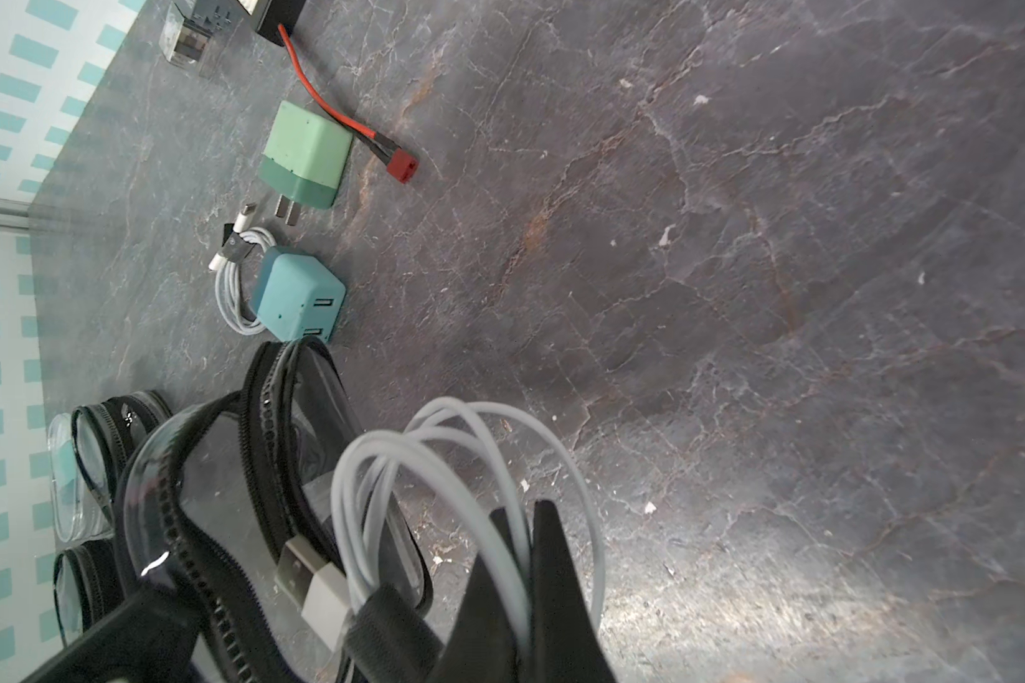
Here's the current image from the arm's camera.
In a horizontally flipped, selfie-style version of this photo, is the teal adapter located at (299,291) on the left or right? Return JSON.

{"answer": "right"}

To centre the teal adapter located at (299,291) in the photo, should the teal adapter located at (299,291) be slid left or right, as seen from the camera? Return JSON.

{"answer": "right"}

